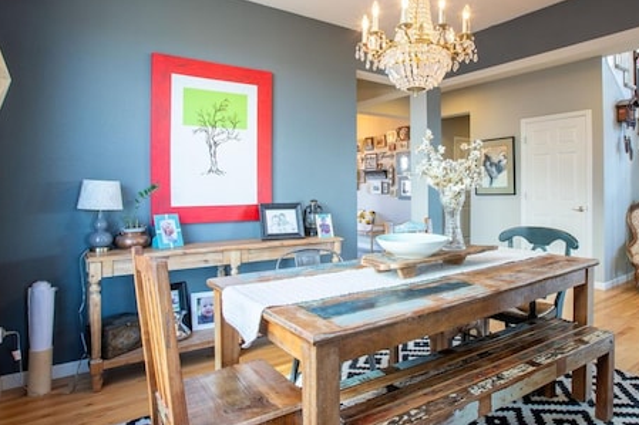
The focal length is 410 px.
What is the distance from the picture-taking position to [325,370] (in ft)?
4.18

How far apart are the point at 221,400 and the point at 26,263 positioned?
1.92 m

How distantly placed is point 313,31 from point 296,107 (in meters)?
0.73

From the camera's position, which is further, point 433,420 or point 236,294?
point 236,294

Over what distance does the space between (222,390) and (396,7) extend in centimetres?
314

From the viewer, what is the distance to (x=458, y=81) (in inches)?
177

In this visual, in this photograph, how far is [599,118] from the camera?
429 cm

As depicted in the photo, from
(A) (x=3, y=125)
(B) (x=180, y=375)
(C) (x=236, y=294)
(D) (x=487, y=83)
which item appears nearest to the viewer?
(B) (x=180, y=375)

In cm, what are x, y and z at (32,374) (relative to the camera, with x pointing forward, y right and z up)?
(263, -163, -92)

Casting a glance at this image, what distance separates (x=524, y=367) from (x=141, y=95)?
2885 mm

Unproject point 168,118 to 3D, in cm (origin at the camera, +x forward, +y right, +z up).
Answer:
(307, -107, 69)

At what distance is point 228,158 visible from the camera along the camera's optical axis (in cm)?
328

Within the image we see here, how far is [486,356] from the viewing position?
180cm

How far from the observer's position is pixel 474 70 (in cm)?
407

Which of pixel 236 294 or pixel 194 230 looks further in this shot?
pixel 194 230

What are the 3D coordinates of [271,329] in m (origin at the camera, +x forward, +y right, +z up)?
(1.56, -0.17, -0.42)

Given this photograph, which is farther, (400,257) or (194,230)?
(194,230)

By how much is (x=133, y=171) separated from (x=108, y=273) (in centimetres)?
76

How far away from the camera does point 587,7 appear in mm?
3046

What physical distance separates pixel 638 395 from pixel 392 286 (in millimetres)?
1713

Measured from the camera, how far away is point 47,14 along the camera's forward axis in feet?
8.96

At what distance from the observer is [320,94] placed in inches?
147

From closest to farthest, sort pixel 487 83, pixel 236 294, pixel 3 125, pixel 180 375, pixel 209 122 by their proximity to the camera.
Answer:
pixel 180 375
pixel 236 294
pixel 3 125
pixel 209 122
pixel 487 83
